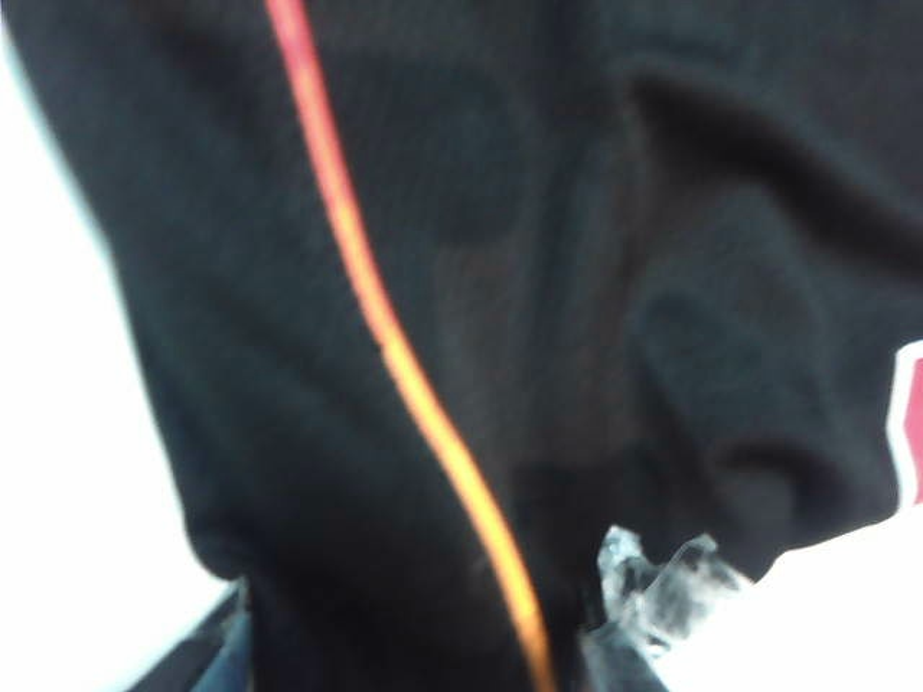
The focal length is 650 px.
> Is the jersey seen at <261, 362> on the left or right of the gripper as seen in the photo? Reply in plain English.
Left!
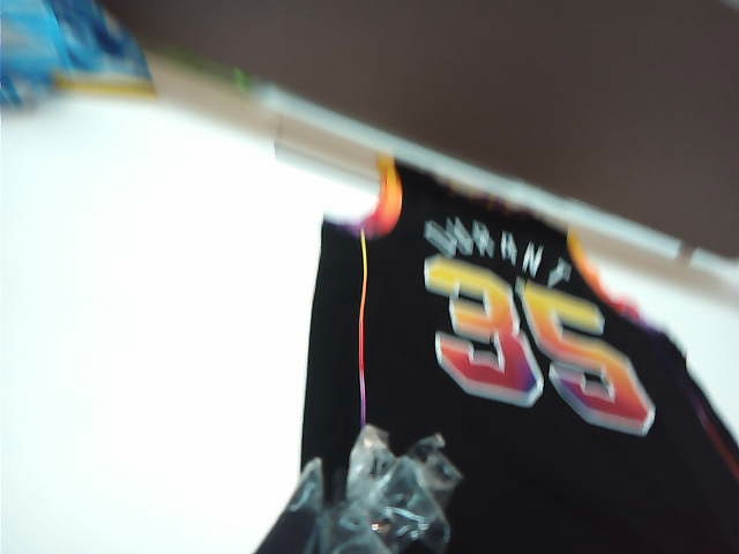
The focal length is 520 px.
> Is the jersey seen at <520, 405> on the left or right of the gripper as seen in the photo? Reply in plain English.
Right!
